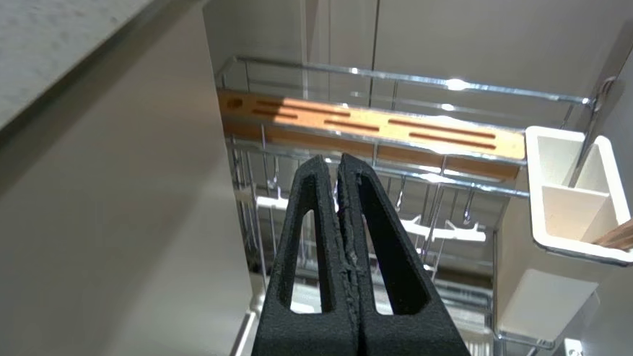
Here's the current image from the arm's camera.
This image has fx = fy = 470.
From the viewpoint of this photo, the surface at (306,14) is 58.5 cm away.
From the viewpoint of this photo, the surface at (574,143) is 49.0 cm away.
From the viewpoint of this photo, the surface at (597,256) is 38.7 cm away.
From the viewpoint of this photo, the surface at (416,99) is 70.8 cm away.
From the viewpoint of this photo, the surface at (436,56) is 65.5 cm away.
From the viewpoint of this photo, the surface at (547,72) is 63.4 cm away.
